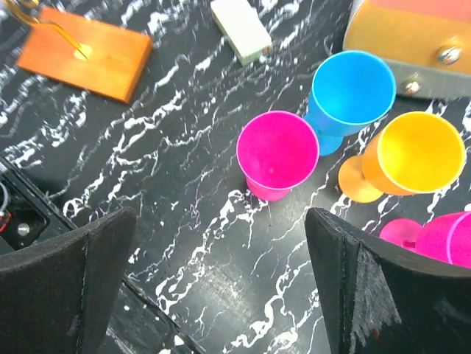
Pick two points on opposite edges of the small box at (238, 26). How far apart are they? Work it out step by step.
True span: about 6.0 cm
Opposite edges: (225, 35), (258, 15)
Span in the image = sqrt((258 - 225)^2 + (35 - 15)^2) = 39 px
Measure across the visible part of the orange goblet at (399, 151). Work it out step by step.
True span: about 7.8 cm
Opposite edges: (395, 119), (406, 194)
Span in the image = sqrt((406 - 395)^2 + (194 - 119)^2) = 76 px
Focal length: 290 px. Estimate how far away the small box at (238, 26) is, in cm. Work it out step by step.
Depth = focal length * true span / span in the image = 290 * 6.0 / 39 = 44.6 cm
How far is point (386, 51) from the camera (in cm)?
36.0
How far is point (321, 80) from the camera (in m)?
0.329
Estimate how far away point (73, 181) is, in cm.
47.9
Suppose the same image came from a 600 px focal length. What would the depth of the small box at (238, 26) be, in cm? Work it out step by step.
Depth = focal length * true span / span in the image = 600 * 6.0 / 39 = 92.3 cm
